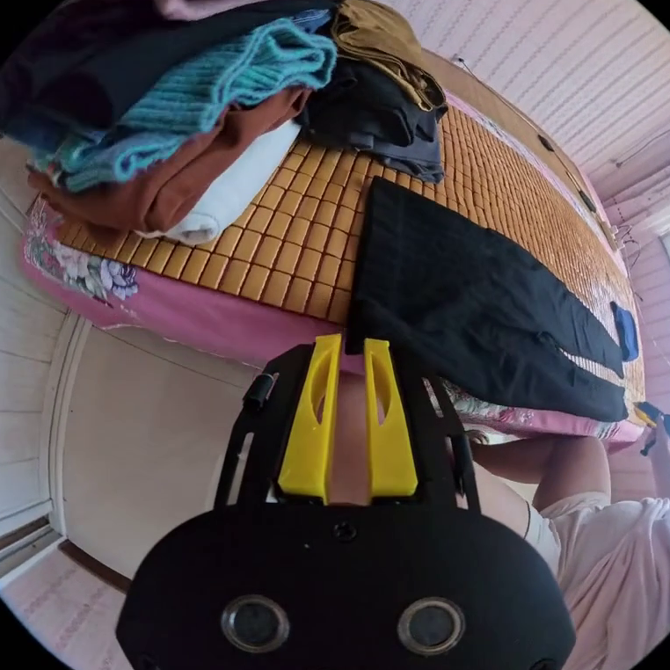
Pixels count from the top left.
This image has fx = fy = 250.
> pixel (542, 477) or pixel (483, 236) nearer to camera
That's pixel (483, 236).
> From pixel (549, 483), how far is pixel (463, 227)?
roughly 66.2 cm
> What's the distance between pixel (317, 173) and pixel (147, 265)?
About 27.8 cm, straight-line.
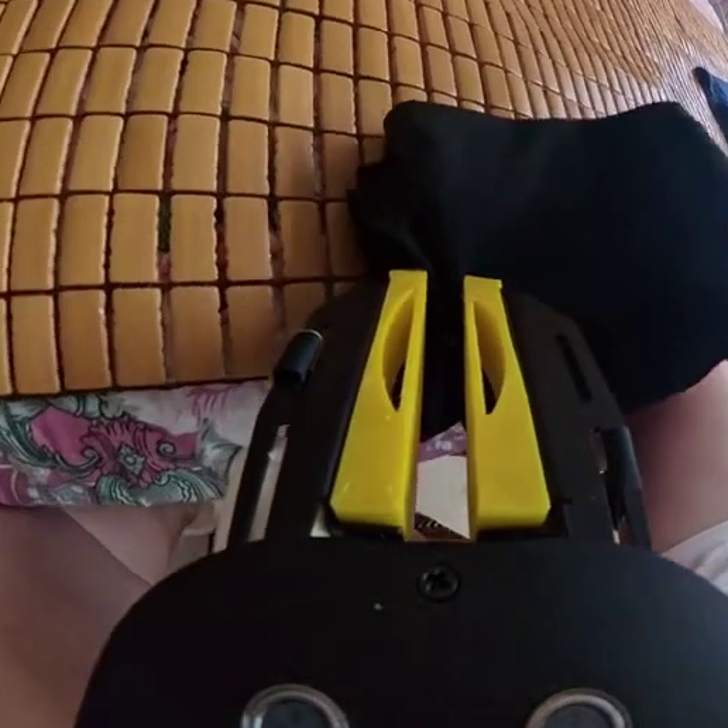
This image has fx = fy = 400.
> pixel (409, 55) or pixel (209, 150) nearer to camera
That's pixel (209, 150).
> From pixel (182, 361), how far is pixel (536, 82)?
roughly 35.5 cm
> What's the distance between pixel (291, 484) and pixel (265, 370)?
About 12.7 cm, straight-line.
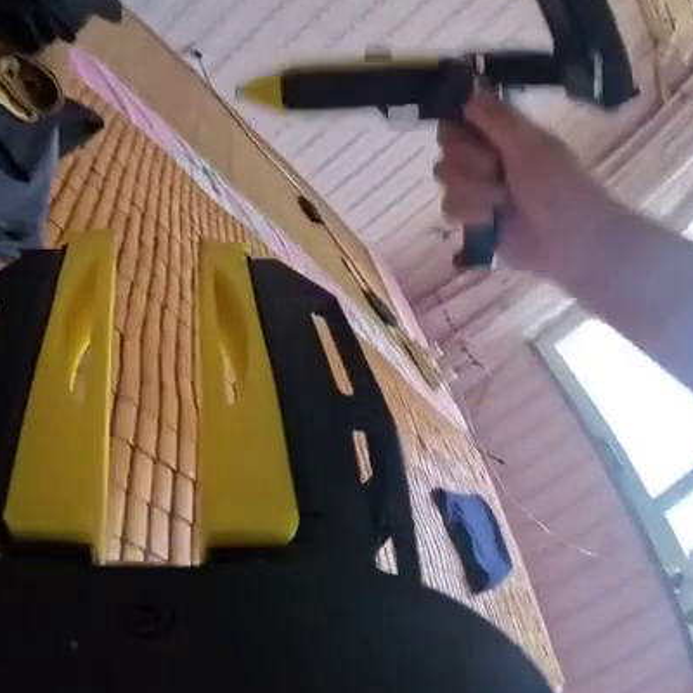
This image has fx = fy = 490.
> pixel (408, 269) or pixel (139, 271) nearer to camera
That's pixel (139, 271).
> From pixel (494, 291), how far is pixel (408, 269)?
roughly 49.3 cm
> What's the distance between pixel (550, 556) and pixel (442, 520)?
About 111.4 cm, straight-line.
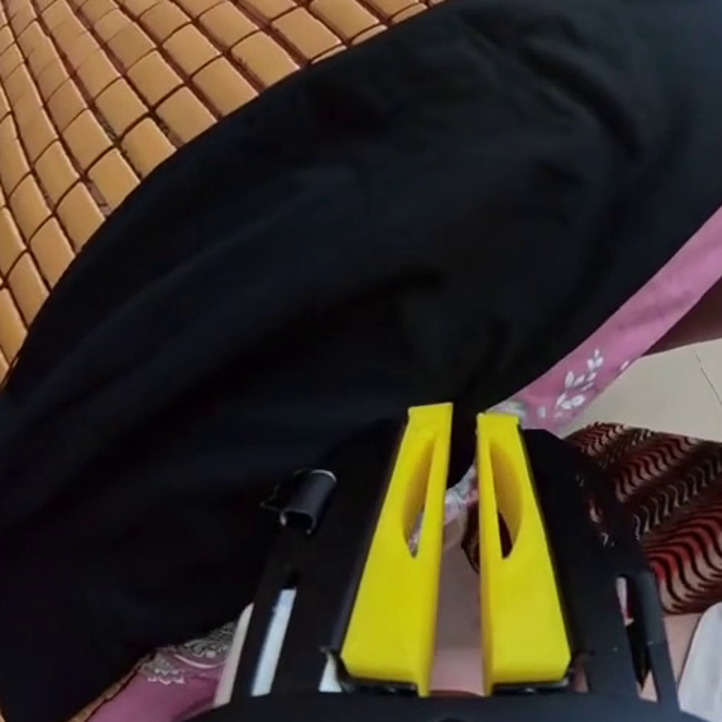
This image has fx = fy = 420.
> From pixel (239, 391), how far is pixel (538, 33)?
roughly 24.6 cm
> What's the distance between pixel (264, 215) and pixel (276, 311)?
About 4.3 cm, straight-line.
